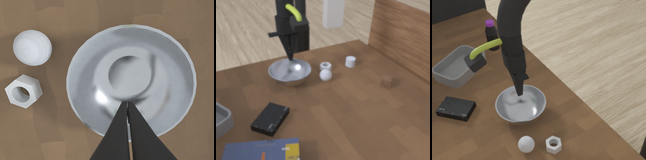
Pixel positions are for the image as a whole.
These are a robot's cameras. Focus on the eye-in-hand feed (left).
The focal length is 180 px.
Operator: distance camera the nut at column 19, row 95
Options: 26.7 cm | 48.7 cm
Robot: 26.7 cm
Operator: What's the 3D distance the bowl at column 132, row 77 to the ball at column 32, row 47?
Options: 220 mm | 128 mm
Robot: 128 mm
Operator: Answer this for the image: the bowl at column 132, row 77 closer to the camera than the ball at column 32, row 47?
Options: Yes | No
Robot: No
